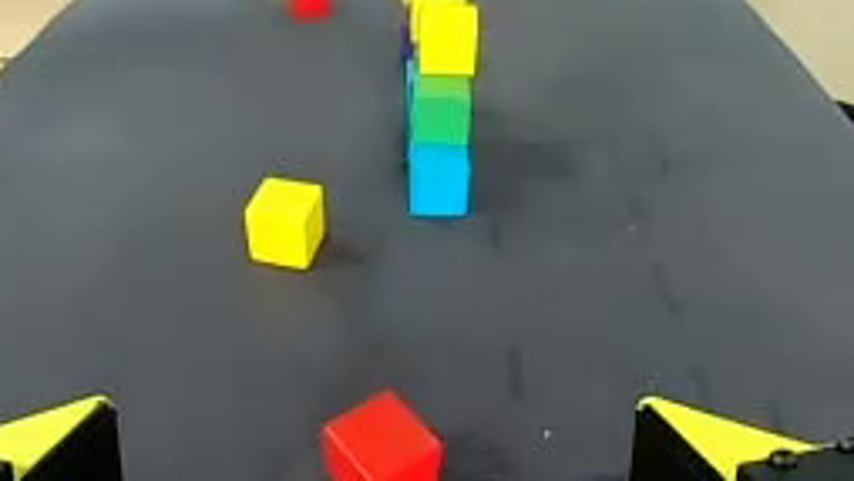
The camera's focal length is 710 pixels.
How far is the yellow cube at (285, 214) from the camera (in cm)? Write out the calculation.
True span ≈ 4.3 cm
Opposite edges: (285, 179), (285, 267)
Span in the image = 267 - 179 = 88 px
Depth = focal length × true span / span in the image = 710 × 4.3 / 88 = 34.7 cm
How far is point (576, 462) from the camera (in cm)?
25.5
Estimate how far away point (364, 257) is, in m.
0.353
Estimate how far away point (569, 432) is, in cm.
26.8
